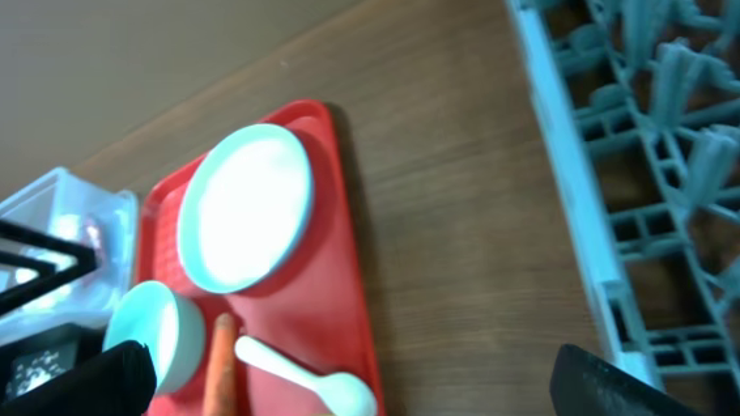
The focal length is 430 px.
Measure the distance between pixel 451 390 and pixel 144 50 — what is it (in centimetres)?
51.0

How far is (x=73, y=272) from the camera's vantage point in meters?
0.263

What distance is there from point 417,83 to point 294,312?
0.787 ft

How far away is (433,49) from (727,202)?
256 millimetres

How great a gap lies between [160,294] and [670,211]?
0.447 m

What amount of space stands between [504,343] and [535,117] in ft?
0.561

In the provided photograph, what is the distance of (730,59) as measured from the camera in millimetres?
274

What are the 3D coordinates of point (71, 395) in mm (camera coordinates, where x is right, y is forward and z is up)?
(-49, 66, -31)

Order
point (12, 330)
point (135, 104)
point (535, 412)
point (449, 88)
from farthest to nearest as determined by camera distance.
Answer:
1. point (135, 104)
2. point (12, 330)
3. point (449, 88)
4. point (535, 412)

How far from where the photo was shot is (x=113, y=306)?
51.7 cm

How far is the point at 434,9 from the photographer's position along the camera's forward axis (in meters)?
0.418

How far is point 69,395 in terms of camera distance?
0.066 meters

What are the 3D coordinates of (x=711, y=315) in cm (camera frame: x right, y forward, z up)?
(18.1, 23.2, -5.7)

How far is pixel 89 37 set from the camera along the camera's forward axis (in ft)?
1.576

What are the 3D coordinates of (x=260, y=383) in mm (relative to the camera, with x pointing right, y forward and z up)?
(-99, 376, -158)

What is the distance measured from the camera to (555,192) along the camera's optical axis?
1.008 ft

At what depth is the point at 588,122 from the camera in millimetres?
293

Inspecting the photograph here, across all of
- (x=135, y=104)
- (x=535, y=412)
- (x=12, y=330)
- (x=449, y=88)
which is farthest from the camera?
(x=135, y=104)

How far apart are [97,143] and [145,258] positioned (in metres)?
0.281

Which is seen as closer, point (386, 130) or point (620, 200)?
point (620, 200)

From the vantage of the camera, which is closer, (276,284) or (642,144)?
(642,144)

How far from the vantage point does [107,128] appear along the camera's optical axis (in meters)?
0.634
